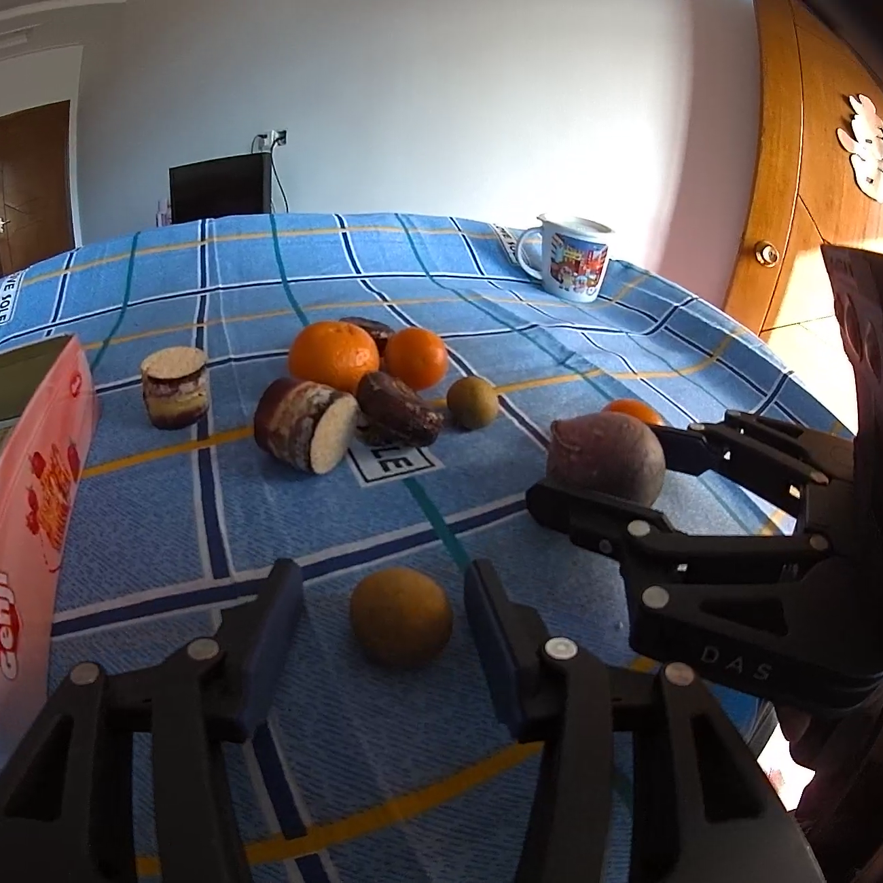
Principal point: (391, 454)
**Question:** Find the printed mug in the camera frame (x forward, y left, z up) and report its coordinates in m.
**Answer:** (0.390, -0.217, 0.248)

